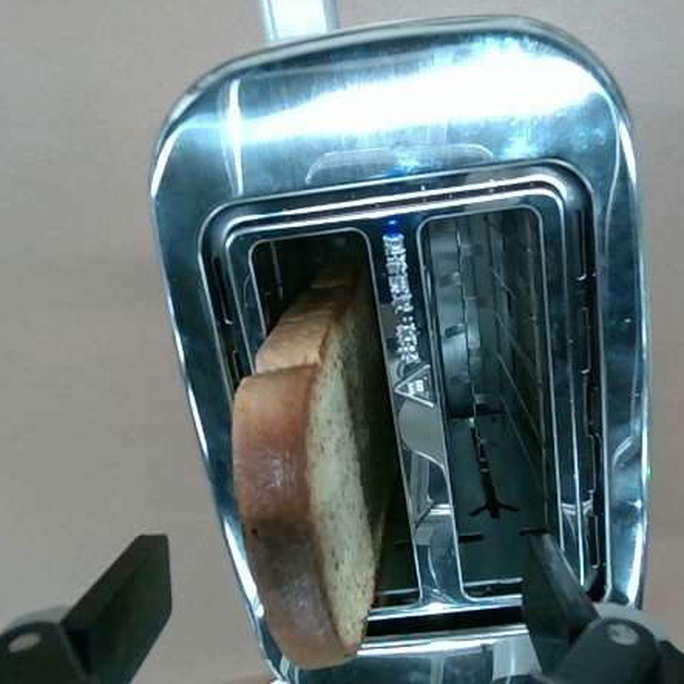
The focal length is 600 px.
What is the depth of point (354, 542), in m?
0.19
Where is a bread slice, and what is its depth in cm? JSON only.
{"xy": [314, 433], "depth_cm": 16.2}
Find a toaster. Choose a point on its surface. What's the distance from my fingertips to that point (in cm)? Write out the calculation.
Where the fingertips would meet: pixel (348, 546), depth ~ 16.4 cm
Toaster: pixel (454, 152), depth ~ 17.0 cm
Ahead = object depth - fingertip depth = 17.0 - 16.4 = 0.6 cm
Right of the fingertips ~ 3.0 cm
Down from the fingertips ~ -11.0 cm
Straight-line distance = sqrt(ahead**2 + right**2 + down**2) = sqrt(0.6**2 + 3.0**2 + (-11.0)**2) = 11.4 cm
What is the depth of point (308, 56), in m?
0.17
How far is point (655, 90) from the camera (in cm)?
33.5
